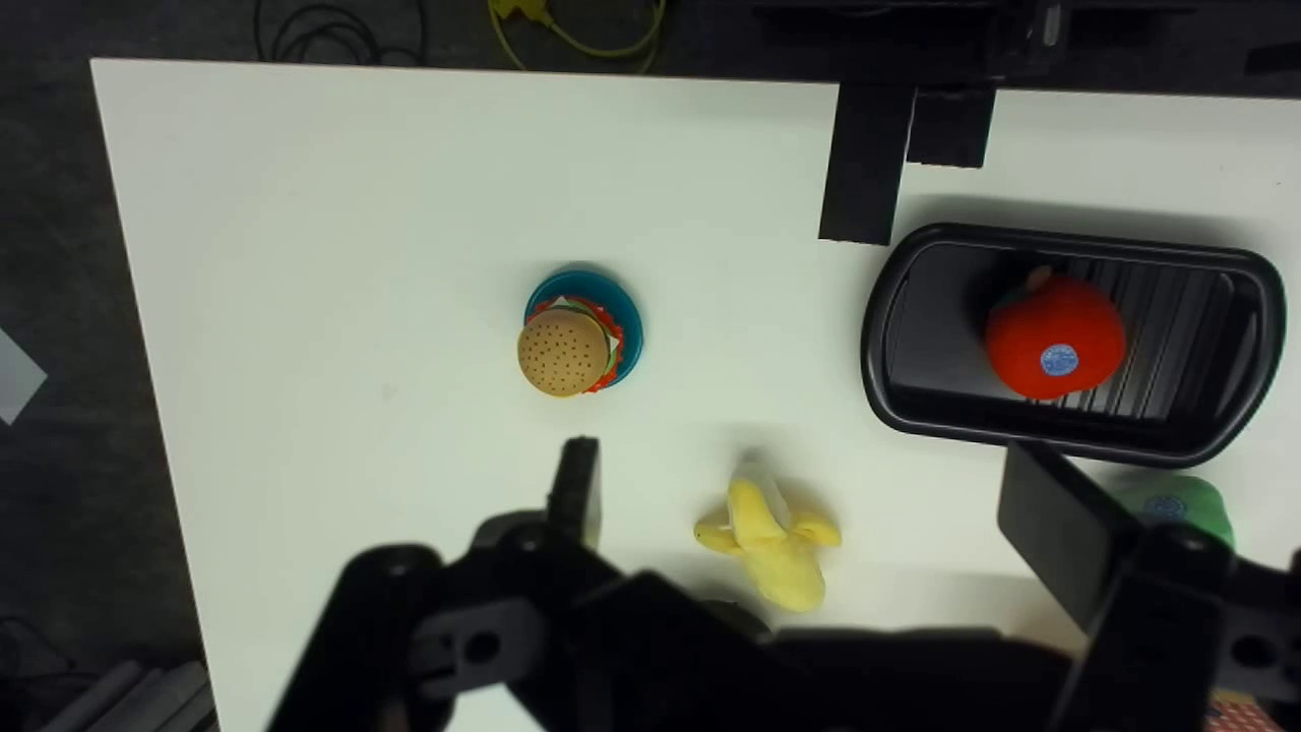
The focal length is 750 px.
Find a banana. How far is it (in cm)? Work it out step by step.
Pixel: (782, 563)
Edge pixels: (726, 503), (824, 580)
Apparent span = sqrt((824 - 726)**2 + (580 - 503)**2) = 125 px
Real span ~ 10.2 cm
Distance from the camera = focal length * real span / apparent span = 750 * 10.2 / 125 = 61.2 cm
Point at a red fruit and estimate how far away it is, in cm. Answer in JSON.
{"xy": [1058, 347], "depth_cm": 45.8}
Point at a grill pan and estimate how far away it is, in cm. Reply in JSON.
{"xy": [941, 329], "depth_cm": 54.4}
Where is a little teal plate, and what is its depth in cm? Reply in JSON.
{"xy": [627, 317], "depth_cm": 59.1}
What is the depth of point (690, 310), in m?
0.59
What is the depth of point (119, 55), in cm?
155.3
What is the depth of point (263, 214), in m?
0.65
